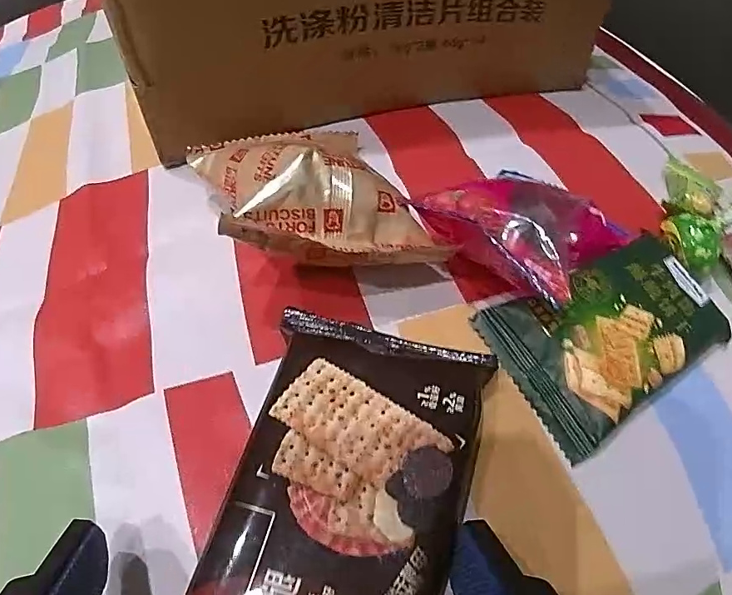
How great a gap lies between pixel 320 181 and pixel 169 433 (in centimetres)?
8.2

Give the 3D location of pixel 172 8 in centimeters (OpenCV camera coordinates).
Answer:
(-6.2, -10.6, 15.2)

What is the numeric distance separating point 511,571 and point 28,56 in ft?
1.587

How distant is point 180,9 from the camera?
154mm

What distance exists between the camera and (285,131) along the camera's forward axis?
0.218m

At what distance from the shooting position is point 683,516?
11.9cm

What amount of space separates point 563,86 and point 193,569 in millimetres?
285

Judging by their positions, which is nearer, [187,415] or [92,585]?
[92,585]

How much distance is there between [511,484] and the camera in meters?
0.125

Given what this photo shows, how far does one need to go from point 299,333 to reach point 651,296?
0.115 metres

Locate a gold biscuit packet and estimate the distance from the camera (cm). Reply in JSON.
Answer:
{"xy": [318, 199], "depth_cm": 14.0}

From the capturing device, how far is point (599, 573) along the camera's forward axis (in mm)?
109

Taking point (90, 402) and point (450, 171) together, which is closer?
point (90, 402)

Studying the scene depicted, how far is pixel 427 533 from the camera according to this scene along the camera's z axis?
103 mm

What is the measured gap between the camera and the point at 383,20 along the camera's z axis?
19.0 centimetres

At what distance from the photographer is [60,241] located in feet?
0.594

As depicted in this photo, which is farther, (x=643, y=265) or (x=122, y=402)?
(x=643, y=265)

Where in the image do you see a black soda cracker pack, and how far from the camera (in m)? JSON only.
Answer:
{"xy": [318, 575], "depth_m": 0.095}

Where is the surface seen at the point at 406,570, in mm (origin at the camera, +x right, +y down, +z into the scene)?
(10, 57, 97)
